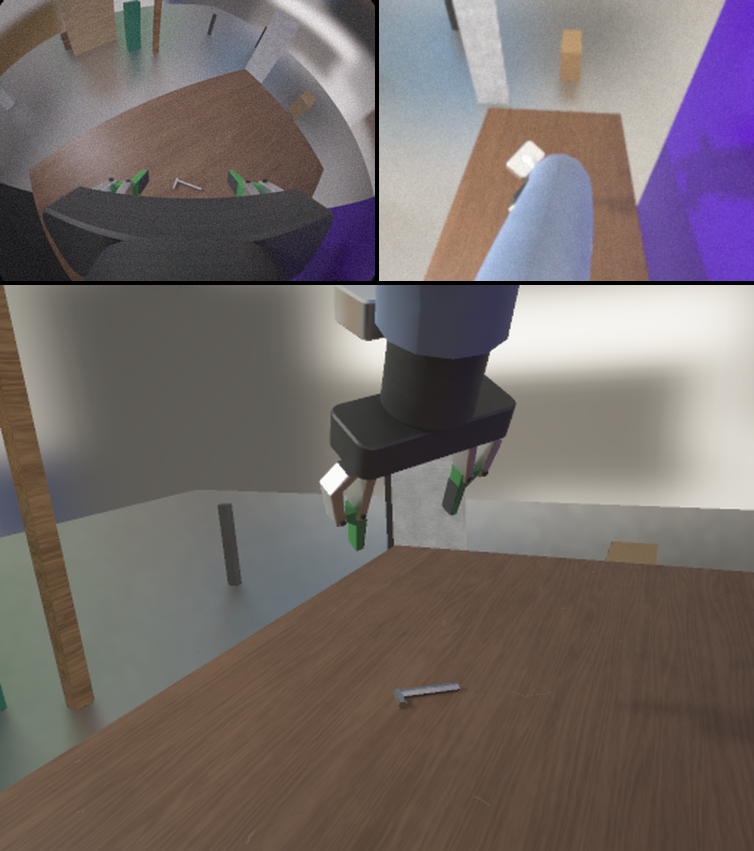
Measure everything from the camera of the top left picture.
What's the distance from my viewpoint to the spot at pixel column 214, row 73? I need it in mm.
1571 mm.
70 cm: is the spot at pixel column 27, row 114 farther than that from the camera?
Yes.
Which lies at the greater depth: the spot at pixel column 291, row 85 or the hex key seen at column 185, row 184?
The spot at pixel column 291, row 85.
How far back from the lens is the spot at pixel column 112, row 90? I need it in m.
1.241 m.
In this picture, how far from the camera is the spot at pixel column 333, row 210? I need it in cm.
33.4 cm.
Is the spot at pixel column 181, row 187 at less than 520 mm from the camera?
Yes.
